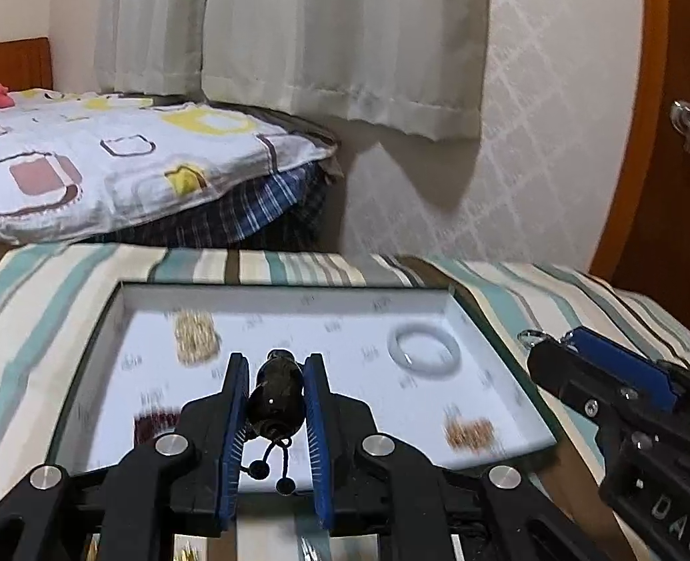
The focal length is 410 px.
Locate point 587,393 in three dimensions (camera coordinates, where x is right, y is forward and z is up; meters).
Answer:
(0.081, 0.115, -0.037)

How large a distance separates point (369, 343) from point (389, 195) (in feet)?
2.413

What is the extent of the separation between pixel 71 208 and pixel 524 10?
3.208 ft

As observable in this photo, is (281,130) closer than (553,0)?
No

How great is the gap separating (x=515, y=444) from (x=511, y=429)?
16mm

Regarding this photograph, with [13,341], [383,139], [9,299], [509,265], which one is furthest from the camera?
[383,139]

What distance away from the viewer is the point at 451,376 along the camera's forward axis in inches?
13.51

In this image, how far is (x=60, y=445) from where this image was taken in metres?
0.179

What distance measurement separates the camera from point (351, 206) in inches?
43.99

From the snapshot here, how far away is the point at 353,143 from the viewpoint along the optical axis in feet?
3.403

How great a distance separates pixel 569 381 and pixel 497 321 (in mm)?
317

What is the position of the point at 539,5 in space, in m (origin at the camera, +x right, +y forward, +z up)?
(0.451, 0.670, 0.573)

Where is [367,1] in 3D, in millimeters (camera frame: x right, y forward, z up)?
(80, 809, 651)

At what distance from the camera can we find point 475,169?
90.4cm

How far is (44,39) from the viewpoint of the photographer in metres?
1.697

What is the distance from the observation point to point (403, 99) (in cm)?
84.8

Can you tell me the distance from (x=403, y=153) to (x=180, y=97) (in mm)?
789

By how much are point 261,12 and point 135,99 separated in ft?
2.102

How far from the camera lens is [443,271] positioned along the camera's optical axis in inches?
21.29

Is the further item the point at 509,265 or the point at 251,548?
the point at 509,265

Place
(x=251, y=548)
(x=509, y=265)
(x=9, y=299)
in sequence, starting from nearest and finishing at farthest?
1. (x=251, y=548)
2. (x=9, y=299)
3. (x=509, y=265)

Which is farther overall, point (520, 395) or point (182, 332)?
point (182, 332)

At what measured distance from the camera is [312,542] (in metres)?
0.196
